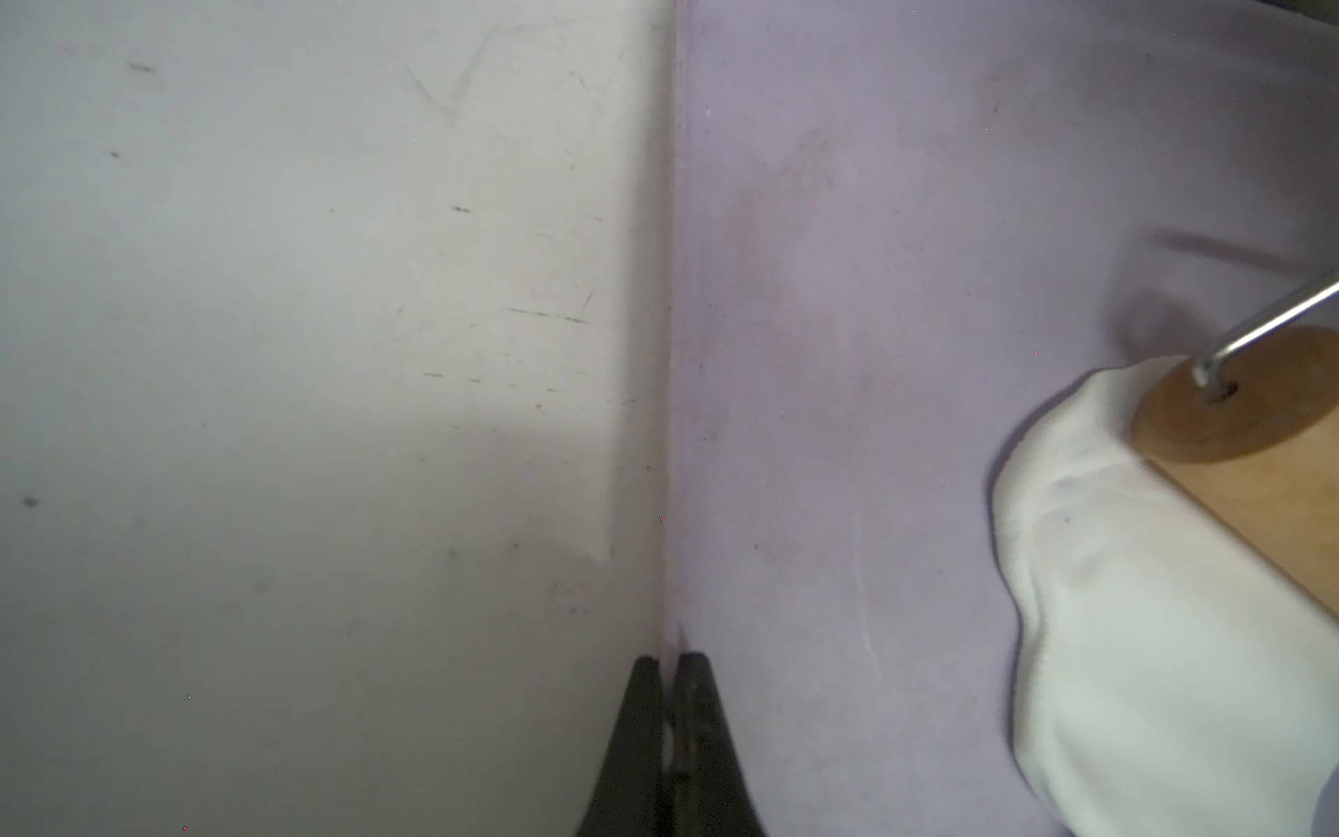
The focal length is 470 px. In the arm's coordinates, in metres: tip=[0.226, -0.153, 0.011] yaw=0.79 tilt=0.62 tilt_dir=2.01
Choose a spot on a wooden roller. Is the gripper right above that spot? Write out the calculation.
Wooden roller: at (1176, 428)
Where the gripper would land: (659, 671)
Offset right in the image ≈ 0.121 m
Offset up in the image ≈ 0.047 m
Image right, in the arm's axes = (cos(yaw), sin(yaw)) = (cos(0.79), sin(0.79)) = (0.704, 0.710)
Image up, in the arm's axes = (-sin(yaw), cos(yaw)) = (-0.710, 0.704)
Move = offset right * image right + offset up * image up = 0.121 * (0.704, 0.710) + 0.047 * (-0.710, 0.704) = (0.052, 0.119) m
New position = tip + move = (0.226, -0.153) + (0.052, 0.119) = (0.278, -0.034) m
Distance to move = sqrt(0.052^2 + 0.119^2) = 0.130 m
Lined up (within 0.02 m)? 0.130 >= 0.02, so no
